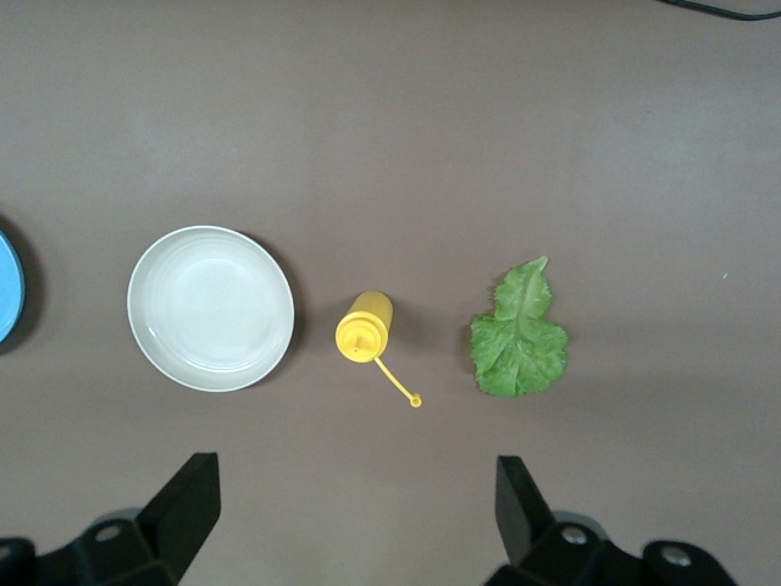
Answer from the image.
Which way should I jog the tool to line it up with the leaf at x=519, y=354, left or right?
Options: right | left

right

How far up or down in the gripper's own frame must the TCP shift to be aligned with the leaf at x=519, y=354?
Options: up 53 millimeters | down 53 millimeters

down 53 millimeters

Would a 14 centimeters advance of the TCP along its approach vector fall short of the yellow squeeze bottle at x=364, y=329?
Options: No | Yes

Yes

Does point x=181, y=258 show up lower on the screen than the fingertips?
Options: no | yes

no

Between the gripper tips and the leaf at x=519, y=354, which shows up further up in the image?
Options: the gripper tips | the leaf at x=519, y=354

the leaf at x=519, y=354

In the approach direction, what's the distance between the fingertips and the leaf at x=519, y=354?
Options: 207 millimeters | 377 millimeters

377 millimeters

